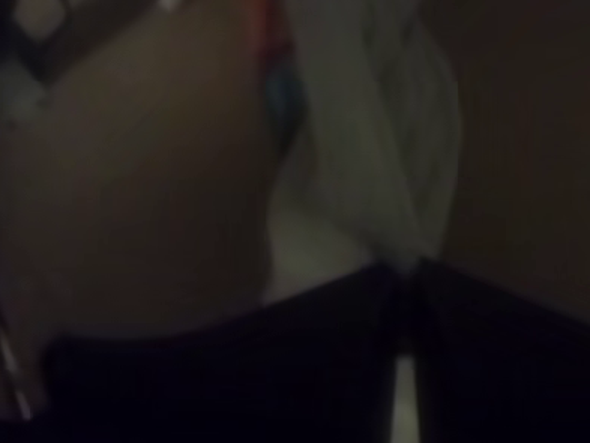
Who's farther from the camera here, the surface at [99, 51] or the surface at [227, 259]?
The surface at [99, 51], by depth.
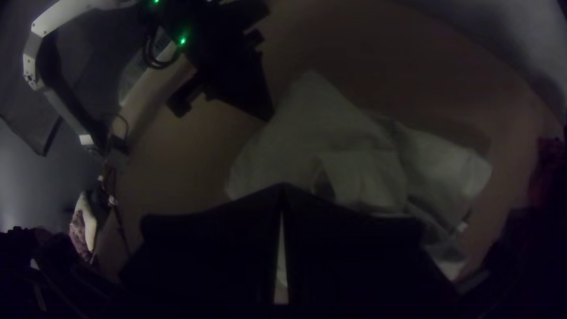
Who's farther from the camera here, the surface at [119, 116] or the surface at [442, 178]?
The surface at [119, 116], by depth.
